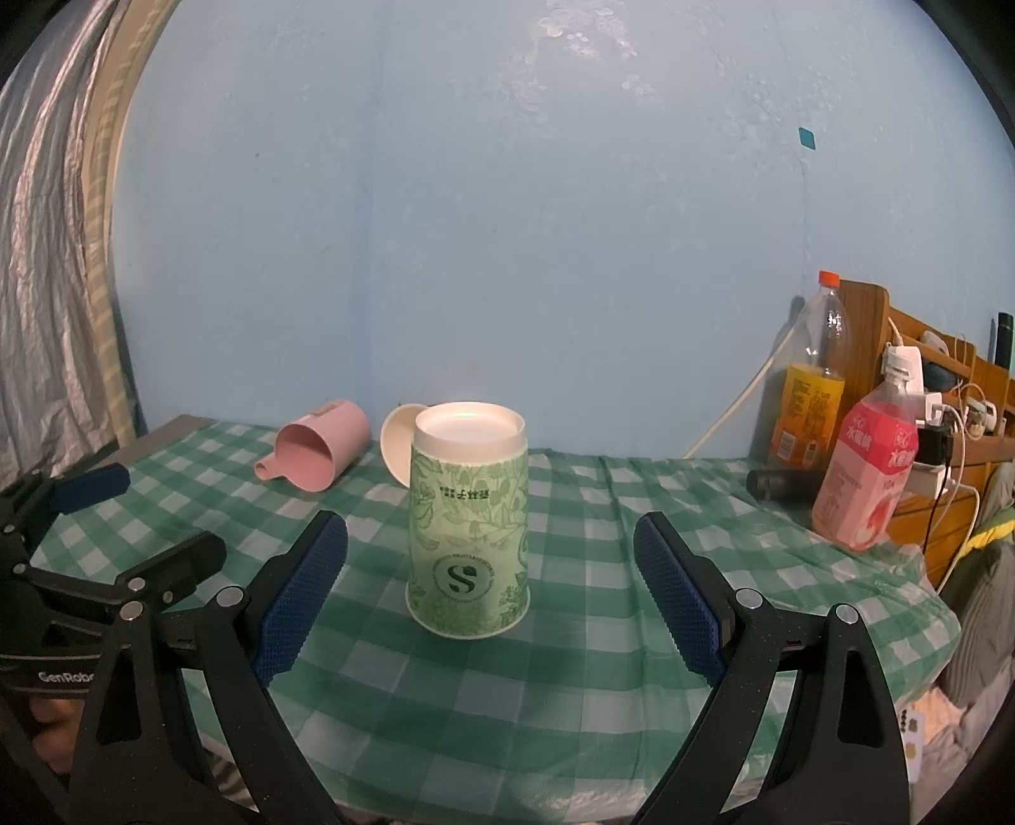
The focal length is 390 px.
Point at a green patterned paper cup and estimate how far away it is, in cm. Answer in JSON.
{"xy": [467, 520], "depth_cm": 19.1}
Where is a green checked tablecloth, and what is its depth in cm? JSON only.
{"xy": [570, 666], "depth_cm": 19.6}
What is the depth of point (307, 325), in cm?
44.8
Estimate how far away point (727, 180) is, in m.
0.35
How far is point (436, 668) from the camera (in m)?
0.19
